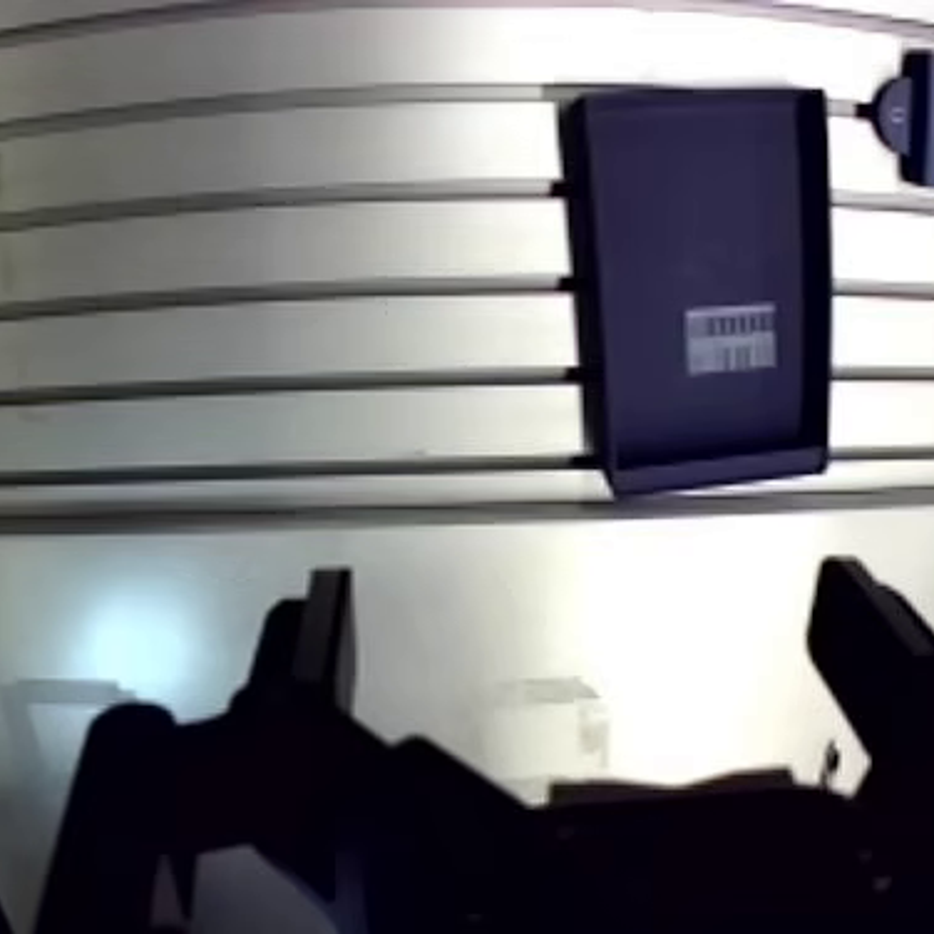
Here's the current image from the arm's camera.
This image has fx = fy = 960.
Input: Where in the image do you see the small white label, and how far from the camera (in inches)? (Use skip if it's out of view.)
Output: (731,339), 19 in
